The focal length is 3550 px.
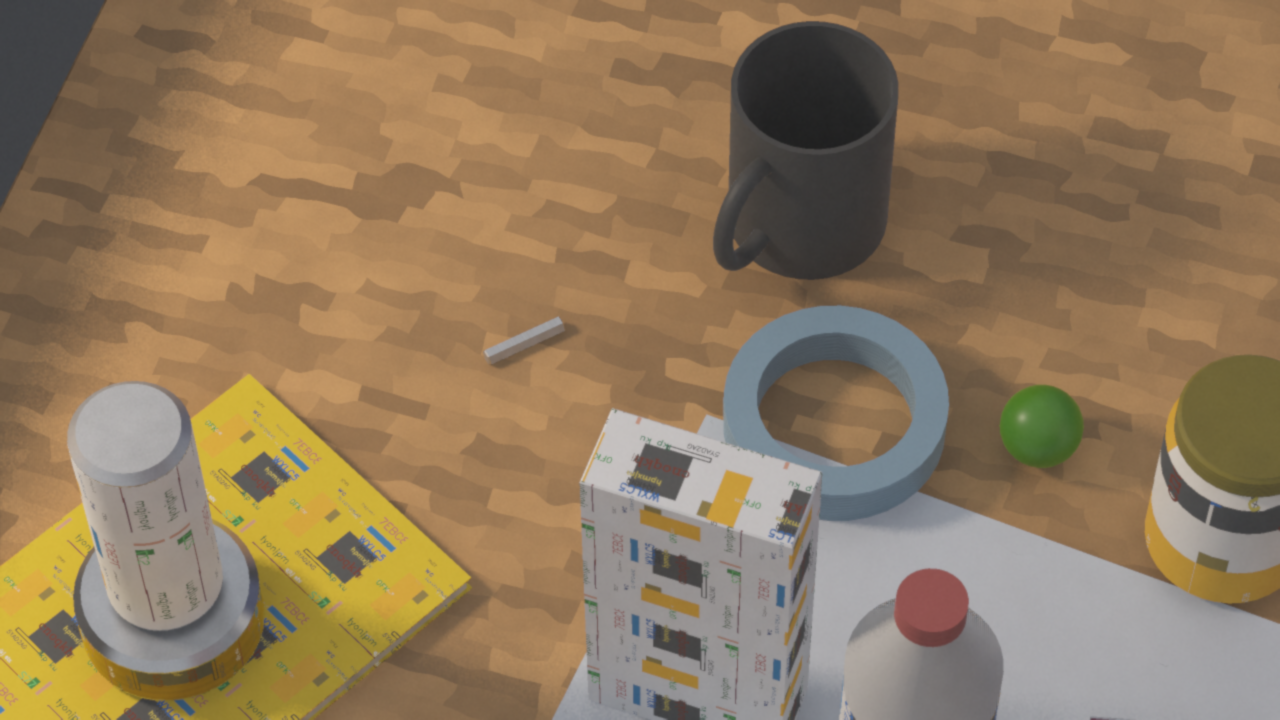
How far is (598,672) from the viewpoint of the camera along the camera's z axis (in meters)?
1.61

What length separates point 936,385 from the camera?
169.8cm

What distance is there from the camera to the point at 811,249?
174.2 cm

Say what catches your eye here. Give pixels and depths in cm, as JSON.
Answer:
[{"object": "can", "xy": [146, 504], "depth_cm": 151.0}, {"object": "mug", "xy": [801, 188], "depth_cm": 170.0}]

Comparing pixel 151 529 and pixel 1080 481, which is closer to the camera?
pixel 151 529

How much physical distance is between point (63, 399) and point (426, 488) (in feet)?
0.61

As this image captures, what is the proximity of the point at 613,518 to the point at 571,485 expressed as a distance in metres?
0.21

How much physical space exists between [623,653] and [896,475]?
17.3cm

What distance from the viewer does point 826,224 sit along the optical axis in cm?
172.5

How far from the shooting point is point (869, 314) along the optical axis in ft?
5.64

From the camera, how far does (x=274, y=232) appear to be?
1782 mm

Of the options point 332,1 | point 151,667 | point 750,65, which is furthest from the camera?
point 332,1

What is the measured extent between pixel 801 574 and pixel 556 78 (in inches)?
16.64

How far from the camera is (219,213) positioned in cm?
178.9

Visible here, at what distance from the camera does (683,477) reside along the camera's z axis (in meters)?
1.47

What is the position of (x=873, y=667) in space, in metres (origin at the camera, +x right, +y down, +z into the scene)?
(0.098, 0.129, 1.483)

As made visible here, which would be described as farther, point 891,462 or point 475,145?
point 475,145

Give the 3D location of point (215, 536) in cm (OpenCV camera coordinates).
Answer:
(-19.1, 7.9, 159.2)
